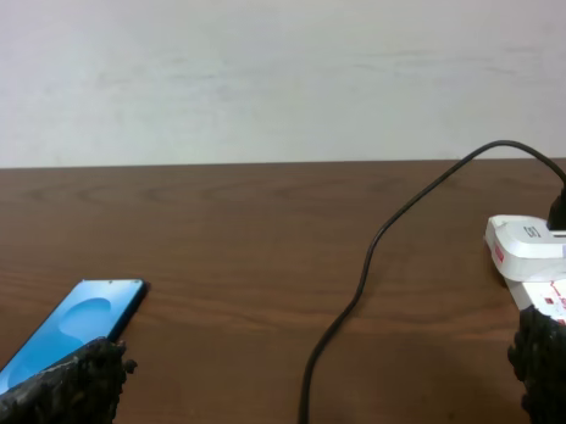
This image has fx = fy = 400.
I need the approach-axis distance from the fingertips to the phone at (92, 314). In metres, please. Close to 0.205 metres.
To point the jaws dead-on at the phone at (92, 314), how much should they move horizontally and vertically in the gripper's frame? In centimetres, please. Move 18.5 centimetres left and 15.0 centimetres down.
